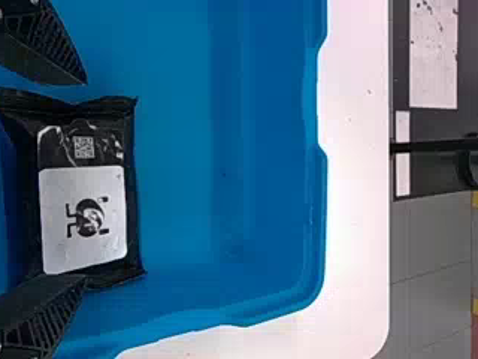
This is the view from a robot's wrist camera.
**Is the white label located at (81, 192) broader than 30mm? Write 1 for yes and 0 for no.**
1

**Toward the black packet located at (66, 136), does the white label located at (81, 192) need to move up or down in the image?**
up

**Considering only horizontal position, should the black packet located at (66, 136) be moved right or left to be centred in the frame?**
right

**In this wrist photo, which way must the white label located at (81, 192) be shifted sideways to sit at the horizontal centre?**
right

